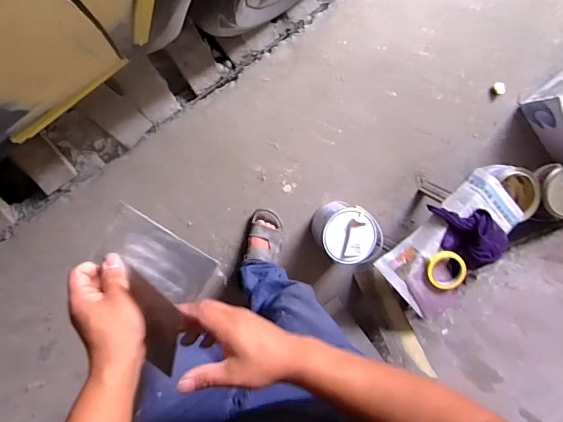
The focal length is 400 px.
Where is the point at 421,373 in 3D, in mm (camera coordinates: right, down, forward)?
(373, 433, 1087)

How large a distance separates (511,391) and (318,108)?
89.6 cm

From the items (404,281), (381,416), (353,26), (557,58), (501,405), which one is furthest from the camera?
(557,58)

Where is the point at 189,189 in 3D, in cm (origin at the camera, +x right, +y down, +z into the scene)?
(-27.6, -6.7, 122.0)

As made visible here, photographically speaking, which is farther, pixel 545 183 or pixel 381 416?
pixel 545 183

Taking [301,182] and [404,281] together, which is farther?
[301,182]

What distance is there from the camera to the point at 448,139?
1.321 m

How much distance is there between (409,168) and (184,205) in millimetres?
737

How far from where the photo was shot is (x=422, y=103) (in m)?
1.291

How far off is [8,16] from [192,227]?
89.2cm

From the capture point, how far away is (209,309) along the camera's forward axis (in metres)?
0.442

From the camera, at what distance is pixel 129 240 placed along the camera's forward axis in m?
0.473

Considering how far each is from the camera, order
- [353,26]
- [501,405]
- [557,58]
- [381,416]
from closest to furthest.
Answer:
[381,416] → [501,405] → [353,26] → [557,58]

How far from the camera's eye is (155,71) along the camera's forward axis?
116.5 centimetres

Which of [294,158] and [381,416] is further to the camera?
[294,158]

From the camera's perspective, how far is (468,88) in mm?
1320

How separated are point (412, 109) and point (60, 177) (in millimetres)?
1103

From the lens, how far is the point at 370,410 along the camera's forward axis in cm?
40.4

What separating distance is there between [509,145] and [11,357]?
1802 millimetres

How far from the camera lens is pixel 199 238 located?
4.107 feet

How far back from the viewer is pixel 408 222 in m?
1.321

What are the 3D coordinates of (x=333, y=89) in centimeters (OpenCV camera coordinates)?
(16.1, -37.7, 124.1)

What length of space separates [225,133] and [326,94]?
337mm
